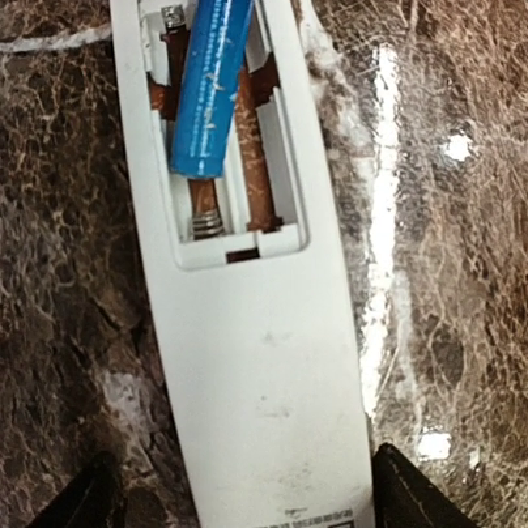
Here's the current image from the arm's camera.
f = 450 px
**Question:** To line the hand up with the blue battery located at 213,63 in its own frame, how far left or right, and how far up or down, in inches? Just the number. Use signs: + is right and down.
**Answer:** (-0.3, -3.3)

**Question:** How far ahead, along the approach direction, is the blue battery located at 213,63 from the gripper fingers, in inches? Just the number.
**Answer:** 0.6

